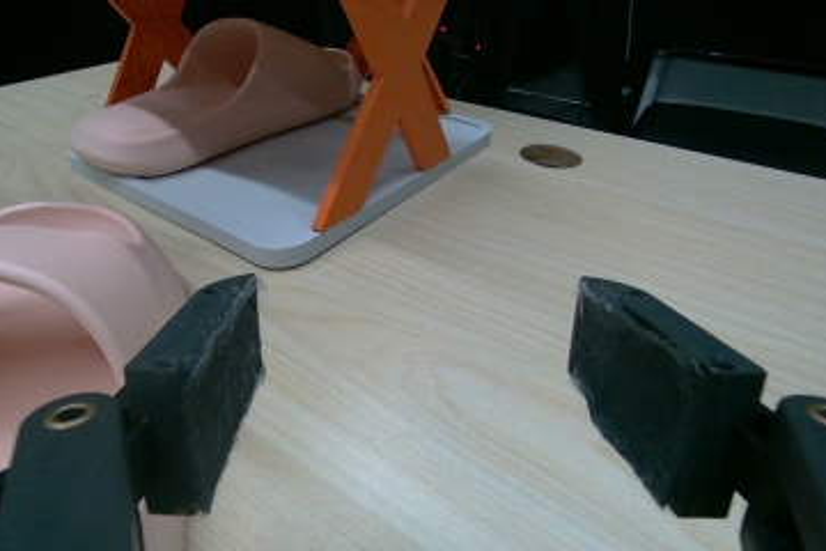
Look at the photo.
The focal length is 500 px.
With the camera turning leftward, would whatever is at the centre of the current view leave the shot earlier or later than the slipper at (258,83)?
Answer: earlier
Which side edge of the image is the slipper close to, left or right?
Answer: left
